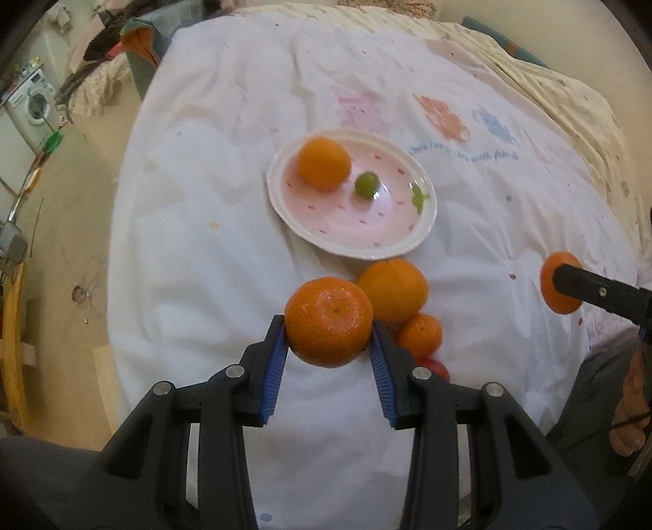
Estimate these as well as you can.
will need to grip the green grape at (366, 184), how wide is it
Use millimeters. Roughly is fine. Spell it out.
thirty millimetres

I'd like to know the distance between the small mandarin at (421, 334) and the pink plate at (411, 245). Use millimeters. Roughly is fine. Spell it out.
ninety-two millimetres

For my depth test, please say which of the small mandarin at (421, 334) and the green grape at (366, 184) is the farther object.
the green grape

